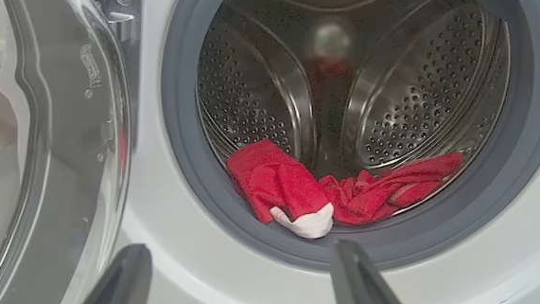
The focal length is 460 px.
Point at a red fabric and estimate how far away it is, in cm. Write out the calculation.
Location: (274, 180)
Opposite edges: (235, 180), (433, 191)
Apparent size = √((433 − 235)² + (191 − 180)²) = 198 px
Actual size ≈ 21.7 cm
Distance = focal length × actual size ÷ apparent size = 460 × 21.7 ÷ 198 = 50.4 cm
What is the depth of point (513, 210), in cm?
42.2
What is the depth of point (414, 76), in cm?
67.2
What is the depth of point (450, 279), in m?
0.46
